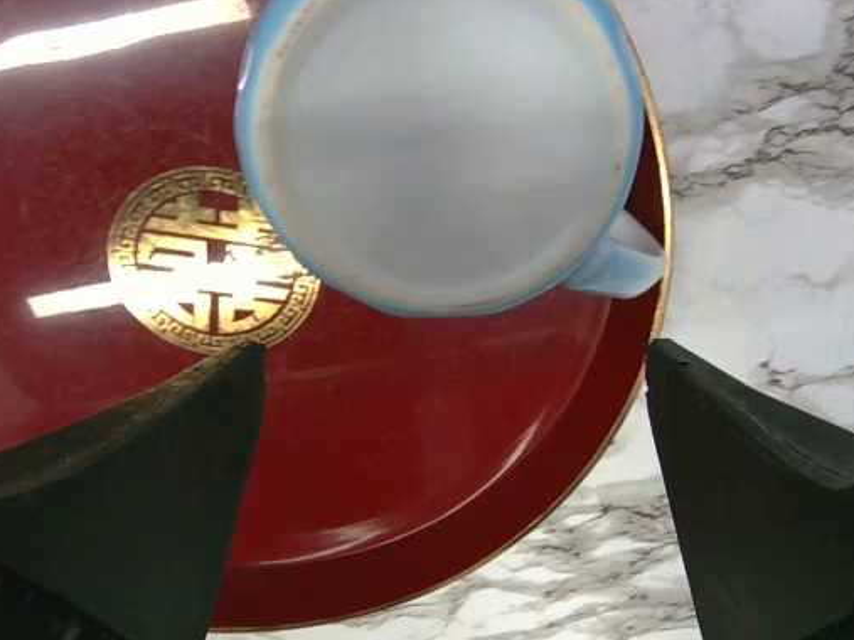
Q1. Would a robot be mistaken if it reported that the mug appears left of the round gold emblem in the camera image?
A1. yes

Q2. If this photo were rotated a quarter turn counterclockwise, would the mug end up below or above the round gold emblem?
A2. above

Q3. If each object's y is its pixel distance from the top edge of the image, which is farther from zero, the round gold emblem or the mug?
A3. the round gold emblem

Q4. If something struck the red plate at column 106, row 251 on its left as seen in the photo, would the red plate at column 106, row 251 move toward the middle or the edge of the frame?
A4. the middle

